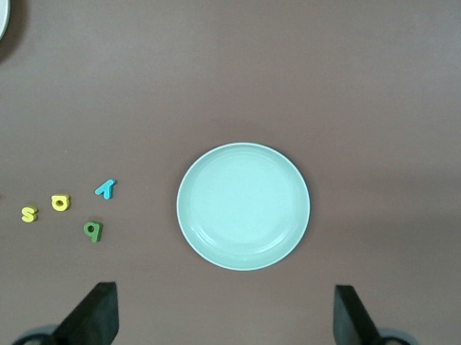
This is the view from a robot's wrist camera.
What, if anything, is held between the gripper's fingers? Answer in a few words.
Nothing, it's empty

Do you know how wide the green plate near 242,206 is, in centimeters? Format: JSON
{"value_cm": 19.9}

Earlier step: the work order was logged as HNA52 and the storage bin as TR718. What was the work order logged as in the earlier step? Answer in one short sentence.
The work order was logged as HNA52.

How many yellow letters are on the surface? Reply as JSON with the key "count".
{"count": 2}

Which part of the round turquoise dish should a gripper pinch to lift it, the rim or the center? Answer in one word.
Rim

